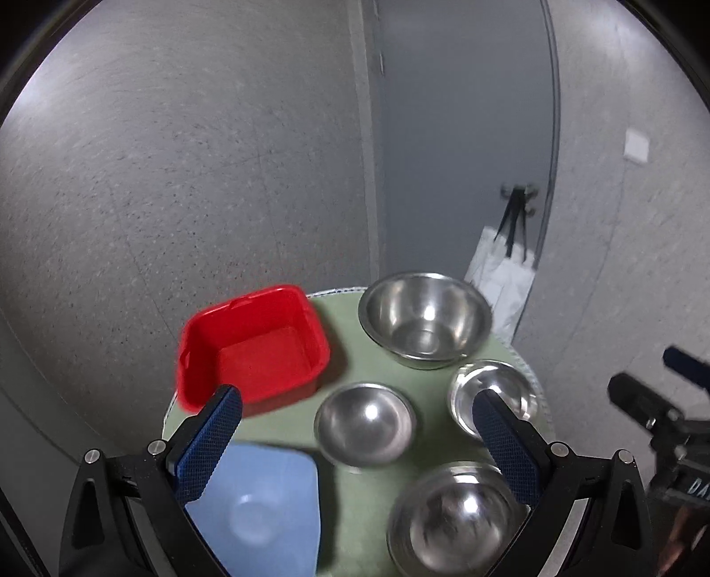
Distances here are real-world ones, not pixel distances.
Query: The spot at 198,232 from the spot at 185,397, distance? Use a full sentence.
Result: In the real scene, the spot at 198,232 and the spot at 185,397 are separated by 781 mm, point to point.
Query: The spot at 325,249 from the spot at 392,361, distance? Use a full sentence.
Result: In the real scene, the spot at 325,249 and the spot at 392,361 are separated by 1005 mm, point to point.
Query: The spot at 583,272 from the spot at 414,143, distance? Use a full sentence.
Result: In the real scene, the spot at 583,272 and the spot at 414,143 are separated by 879 mm, point to point.
